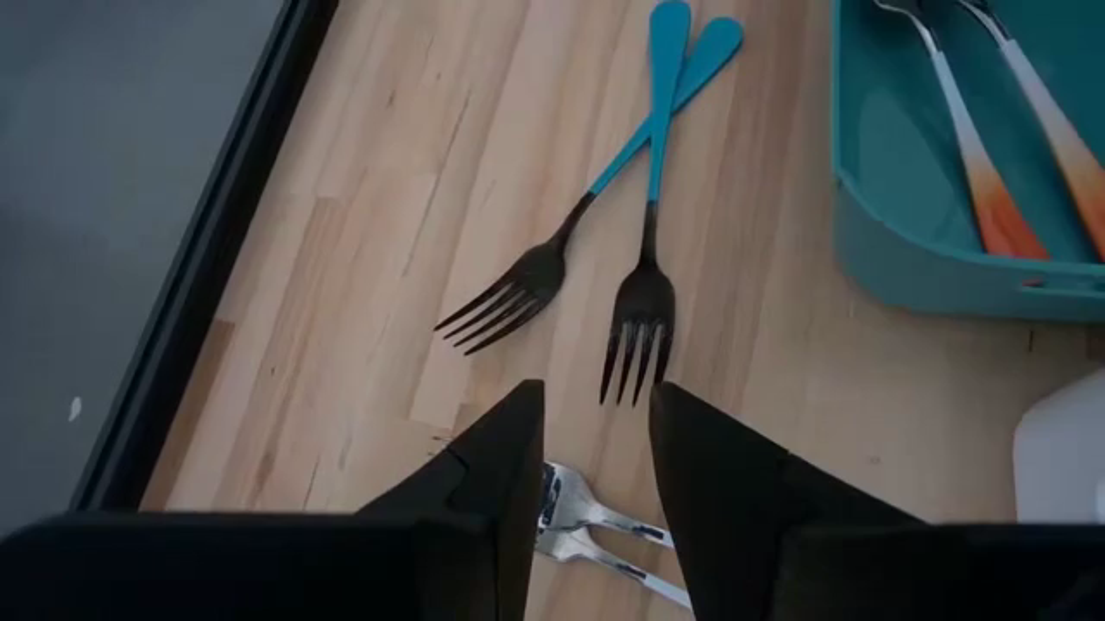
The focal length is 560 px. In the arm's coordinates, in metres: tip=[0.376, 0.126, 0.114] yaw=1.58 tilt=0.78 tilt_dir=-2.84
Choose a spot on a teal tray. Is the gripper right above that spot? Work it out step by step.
Teal tray: at (910, 256)
Going straight down, the gripper lands at: (670, 478)
Gap right in the image ≈ 0.079 m
Gap up in the image ≈ 0.052 m
Image right, in the arm's axes = (cos(yaw), sin(yaw)) = (cos(1.58), sin(1.58)) = (-0.009, 1.000)
Image up, in the arm's axes = (-sin(yaw), cos(yaw)) = (-1.000, -0.009)
Move = gap right × image right + gap up × image up = 0.079 × (-0.009, 1.000) + 0.052 × (-1.000, -0.009) = (-0.053, 0.079) m
Goal = tip + move = (0.376, 0.126) + (-0.053, 0.079) = (0.323, 0.205) m
Length of the move = √((-0.053)² + 0.079²) = 0.095 m
Lined up (within 0.02 m)? 0.095 ≥ 0.02, so no
